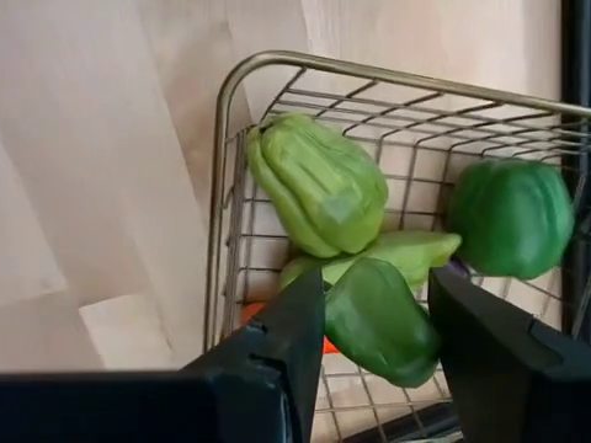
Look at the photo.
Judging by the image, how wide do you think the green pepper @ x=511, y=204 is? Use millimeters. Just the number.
81
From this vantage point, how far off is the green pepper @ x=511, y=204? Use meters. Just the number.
0.260
